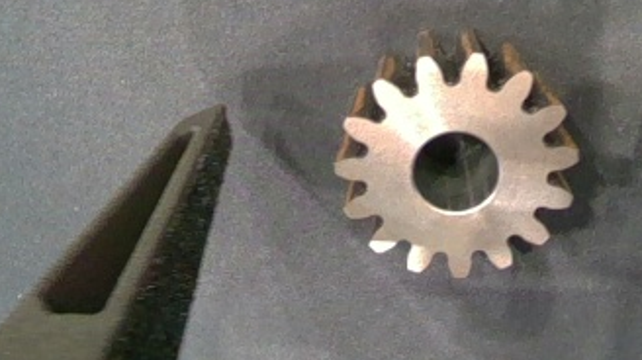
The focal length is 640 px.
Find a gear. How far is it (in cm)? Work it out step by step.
Position in the image: (457, 151)
Edges: (382, 59), (510, 237)
Span in pixels = √((510 - 382)² + (237 - 59)²) = 219 px
Physical span ≈ 4.0 cm
Depth = focal length · physical span / span in pixels = 640 · 4.0 / 219 = 11.7 cm
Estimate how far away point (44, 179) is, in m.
0.143
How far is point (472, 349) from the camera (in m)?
0.156
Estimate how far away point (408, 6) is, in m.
0.126
